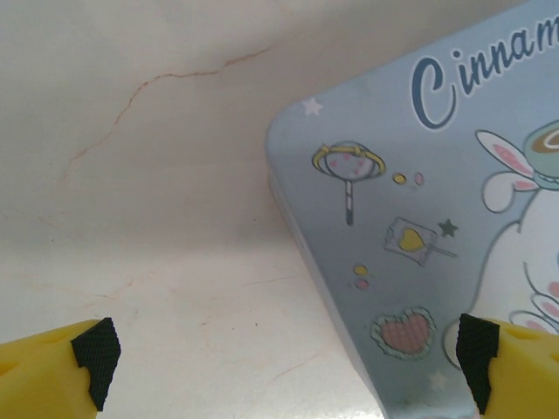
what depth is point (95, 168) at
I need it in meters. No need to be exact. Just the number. 0.18
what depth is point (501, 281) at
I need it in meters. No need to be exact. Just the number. 0.12
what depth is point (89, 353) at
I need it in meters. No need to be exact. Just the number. 0.08
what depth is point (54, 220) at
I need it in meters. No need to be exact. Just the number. 0.17
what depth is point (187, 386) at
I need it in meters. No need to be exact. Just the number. 0.17
